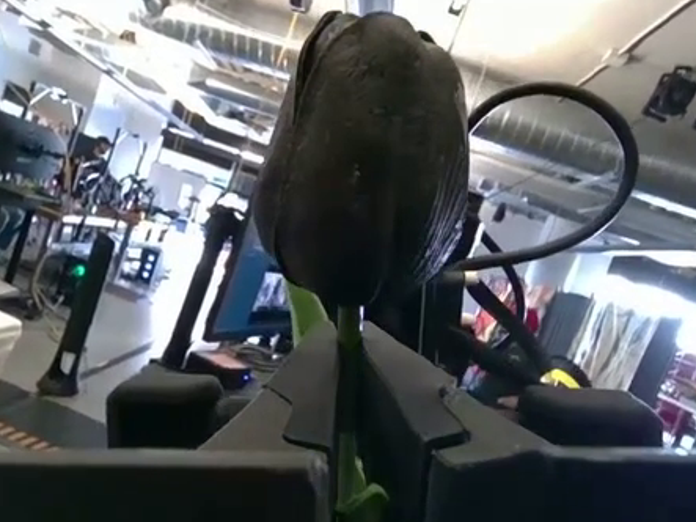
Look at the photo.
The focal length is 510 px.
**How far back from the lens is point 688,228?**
171.4 inches

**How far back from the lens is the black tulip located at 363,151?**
3.3 inches

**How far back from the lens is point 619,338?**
159.3 inches

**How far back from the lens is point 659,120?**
148.0 inches

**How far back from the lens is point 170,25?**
173.1 inches

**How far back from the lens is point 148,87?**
205.3 inches

